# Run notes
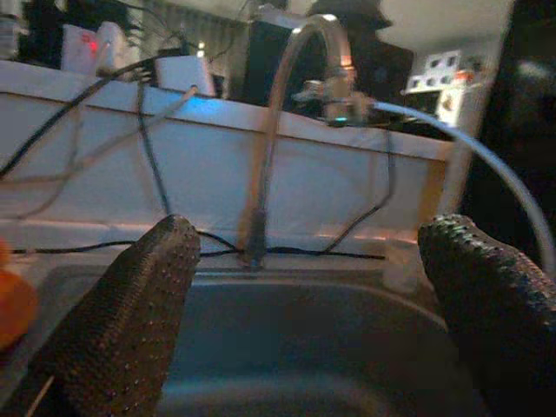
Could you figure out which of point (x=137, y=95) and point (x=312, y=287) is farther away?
point (x=312, y=287)
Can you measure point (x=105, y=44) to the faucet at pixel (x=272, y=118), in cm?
23.1 cm
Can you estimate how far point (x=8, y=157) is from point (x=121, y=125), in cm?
13.6 cm
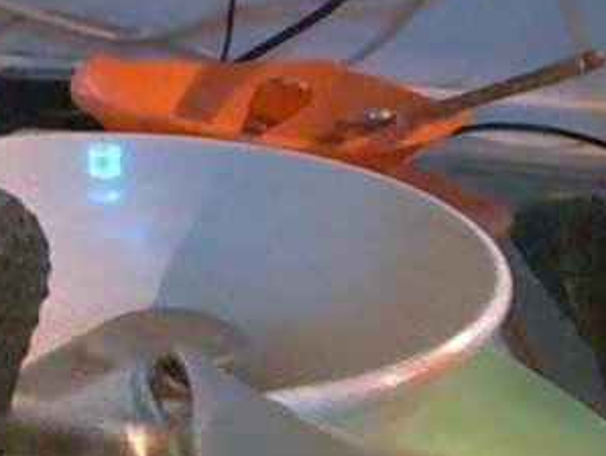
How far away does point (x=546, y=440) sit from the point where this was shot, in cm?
23.0 cm
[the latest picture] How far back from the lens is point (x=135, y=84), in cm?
44.4 cm
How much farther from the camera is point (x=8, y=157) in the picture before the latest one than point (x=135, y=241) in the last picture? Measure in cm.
18.0 cm
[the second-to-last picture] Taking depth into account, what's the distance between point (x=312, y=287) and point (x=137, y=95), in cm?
35.5 cm
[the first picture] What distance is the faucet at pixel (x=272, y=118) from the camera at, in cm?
48.3 cm
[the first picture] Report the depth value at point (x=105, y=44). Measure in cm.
44.3 cm
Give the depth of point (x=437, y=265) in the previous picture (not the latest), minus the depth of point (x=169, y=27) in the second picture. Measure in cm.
-47.4 cm
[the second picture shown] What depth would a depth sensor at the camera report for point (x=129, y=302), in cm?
24.3 cm
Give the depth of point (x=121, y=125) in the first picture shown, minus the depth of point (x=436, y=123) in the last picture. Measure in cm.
8.6 cm
